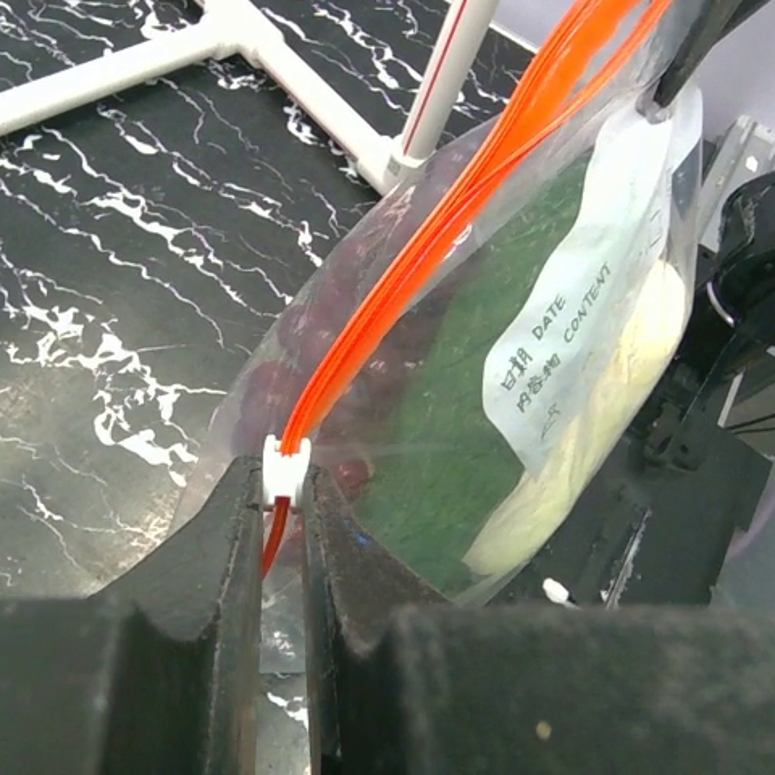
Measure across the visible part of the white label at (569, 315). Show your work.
True span ≈ 10.0 cm
Endpoints: (507, 440), (668, 120)
Apparent span = √((668 - 507)² + (440 - 120)²) = 358 px
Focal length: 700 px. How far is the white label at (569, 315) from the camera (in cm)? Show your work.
Distance from the camera = focal length · true span / apparent span = 700 · 10.0 / 358 = 19.6 cm
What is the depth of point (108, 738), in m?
0.033
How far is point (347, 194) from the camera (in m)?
0.528
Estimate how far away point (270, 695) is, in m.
0.361
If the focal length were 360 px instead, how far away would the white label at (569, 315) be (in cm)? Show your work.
Distance from the camera = focal length · true span / apparent span = 360 · 10.0 / 358 = 10.1 cm
